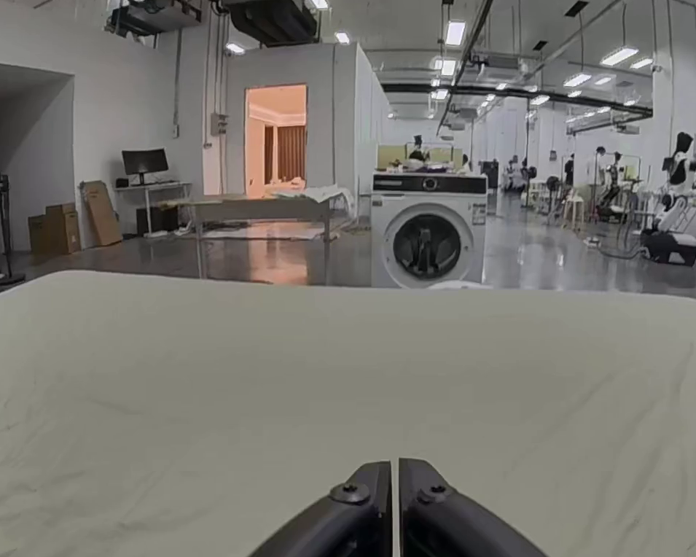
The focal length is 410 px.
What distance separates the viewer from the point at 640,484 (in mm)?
307

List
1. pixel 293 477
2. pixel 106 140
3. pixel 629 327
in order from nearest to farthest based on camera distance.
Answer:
pixel 293 477, pixel 629 327, pixel 106 140

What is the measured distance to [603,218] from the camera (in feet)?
22.95

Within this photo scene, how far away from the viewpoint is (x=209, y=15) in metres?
5.92

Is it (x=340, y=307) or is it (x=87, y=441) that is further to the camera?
(x=340, y=307)

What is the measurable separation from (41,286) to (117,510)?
1.03 meters

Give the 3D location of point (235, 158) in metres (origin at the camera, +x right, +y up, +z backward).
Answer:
(-2.065, 2.139, -7.137)

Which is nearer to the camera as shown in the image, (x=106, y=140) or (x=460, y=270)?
(x=460, y=270)

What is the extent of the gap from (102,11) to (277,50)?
3.15 m

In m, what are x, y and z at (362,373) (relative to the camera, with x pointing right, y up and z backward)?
(0.020, -0.137, -0.589)

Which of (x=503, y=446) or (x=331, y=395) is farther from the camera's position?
(x=331, y=395)

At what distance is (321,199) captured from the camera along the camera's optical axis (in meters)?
1.97

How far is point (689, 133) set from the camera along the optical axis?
497.0cm

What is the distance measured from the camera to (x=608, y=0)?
6517mm

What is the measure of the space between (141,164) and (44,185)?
1500 millimetres

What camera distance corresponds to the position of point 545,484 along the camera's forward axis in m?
0.34

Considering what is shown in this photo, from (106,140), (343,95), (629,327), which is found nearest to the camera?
(629,327)

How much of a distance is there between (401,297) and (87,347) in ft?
2.20

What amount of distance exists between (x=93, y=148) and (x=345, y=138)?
4046 millimetres

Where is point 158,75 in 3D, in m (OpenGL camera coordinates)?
(-3.317, 3.414, -6.127)

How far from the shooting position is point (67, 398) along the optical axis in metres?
0.50

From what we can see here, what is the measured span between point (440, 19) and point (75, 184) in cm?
775.6

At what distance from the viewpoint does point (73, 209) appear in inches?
188.83
